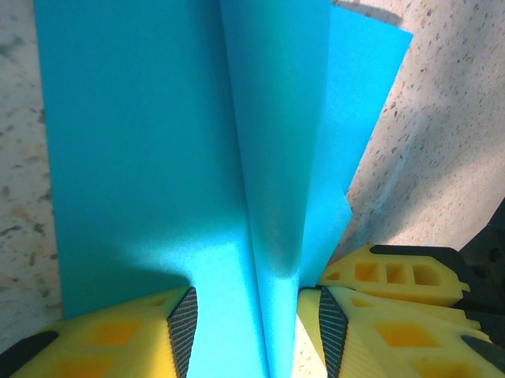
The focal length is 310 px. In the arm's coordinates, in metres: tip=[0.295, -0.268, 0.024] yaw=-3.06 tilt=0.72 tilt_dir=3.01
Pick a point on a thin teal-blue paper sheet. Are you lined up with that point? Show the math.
Thin teal-blue paper sheet: pixel (211, 122)
Spot straight below the gripper: (236, 280)
Error right in the picture: about -0.003 m
Error up in the picture: about 0.054 m
Picture right, in the arm's axes = (cos(yaw), sin(yaw)) = (cos(-3.06), sin(-3.06)) = (-0.997, -0.082)
Picture up, in the arm's axes = (-sin(yaw), cos(yaw)) = (0.082, -0.997)
Move = error right * picture right + error up * picture up = -0.003 * (-0.997, -0.082) + 0.054 * (0.082, -0.997) = (0.007, -0.054) m
Goal = tip + move = (0.295, -0.268) + (0.007, -0.054) = (0.302, -0.322) m
Length of the move = sqrt(0.007^2 + (-0.054)^2) = 0.054 m
Lined up (within 0.02 m)? 0.054 >= 0.02, so no
